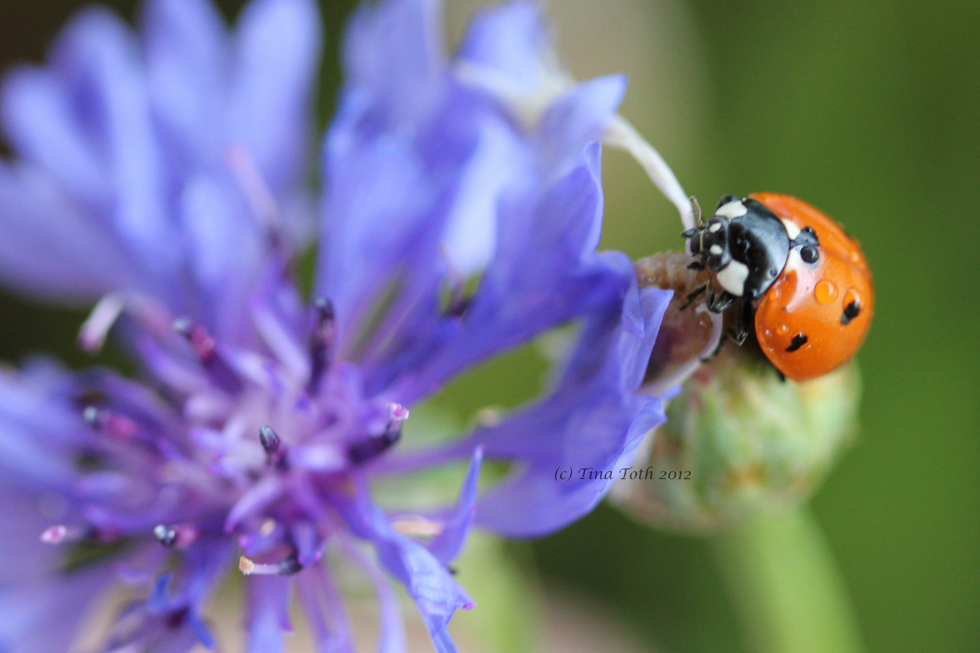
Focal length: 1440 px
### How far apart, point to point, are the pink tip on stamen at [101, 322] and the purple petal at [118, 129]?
0.7 cm

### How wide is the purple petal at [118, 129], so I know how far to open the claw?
0.4 cm

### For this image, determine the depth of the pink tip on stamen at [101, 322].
5.3 cm

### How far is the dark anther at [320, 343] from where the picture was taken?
4.9 cm

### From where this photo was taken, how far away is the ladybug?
4.3 cm

